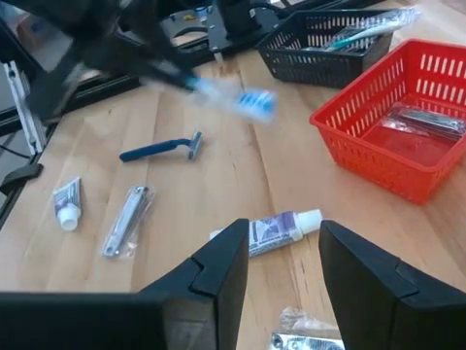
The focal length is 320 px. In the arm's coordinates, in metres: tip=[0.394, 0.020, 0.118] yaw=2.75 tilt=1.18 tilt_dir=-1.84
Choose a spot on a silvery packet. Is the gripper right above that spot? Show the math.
Silvery packet: at (418, 122)
Going straight down, the gripper lands at: (335, 348)
Gap right in the image ≈ 0.111 m
Gap up in the image ≈ 0.185 m
Image right, in the arm's axes = (cos(yaw), sin(yaw)) = (cos(2.75), sin(2.75)) = (-0.924, 0.382)
Image up, in the arm's axes = (-sin(yaw), cos(yaw)) = (-0.382, -0.924)
Move = gap right · image right + gap up · image up = 0.111 · (-0.924, 0.382) + 0.185 · (-0.382, -0.924) = (-0.173, -0.129) m
New position = tip + move = (0.394, 0.020) + (-0.173, -0.129) = (0.221, -0.109) m
Distance to move = √((-0.173)² + (-0.129)²) = 0.216 m
Lined up (within 0.02 m)? 0.216 ≥ 0.02, so no
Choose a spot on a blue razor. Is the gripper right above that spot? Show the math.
Blue razor: at (161, 148)
Going straight down, the gripper lands at: (335, 348)
Gap right in the image ≈ -0.170 m
Gap up in the image ≈ 0.232 m
Image right, in the arm's axes = (cos(yaw), sin(yaw)) = (cos(2.75), sin(2.75)) = (-0.924, 0.382)
Image up, in the arm's axes = (-sin(yaw), cos(yaw)) = (-0.382, -0.924)
Move = gap right · image right + gap up · image up = -0.170 · (-0.924, 0.382) + 0.232 · (-0.382, -0.924) = (0.068, -0.279) m
New position = tip + move = (0.394, 0.020) + (0.068, -0.279) = (0.462, -0.259) m
Distance to move = √(0.068² + (-0.279)²) = 0.287 m
Lined up (within 0.02 m)? 0.287 ≥ 0.02, so no
